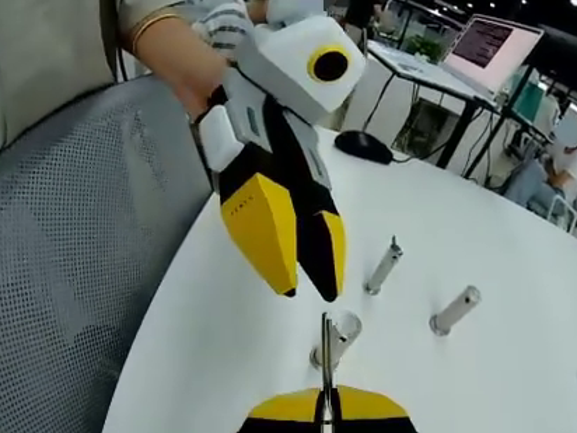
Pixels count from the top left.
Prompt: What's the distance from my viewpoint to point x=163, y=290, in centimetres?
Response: 24.7 cm.

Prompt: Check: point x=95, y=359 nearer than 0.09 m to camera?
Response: No.

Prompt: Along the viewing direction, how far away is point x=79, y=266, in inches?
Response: 7.9 in.

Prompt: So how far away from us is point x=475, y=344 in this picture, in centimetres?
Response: 25.8 cm.

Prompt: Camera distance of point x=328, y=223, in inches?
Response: 6.1 in.

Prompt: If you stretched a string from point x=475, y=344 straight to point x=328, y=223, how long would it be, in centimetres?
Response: 25.0 cm.

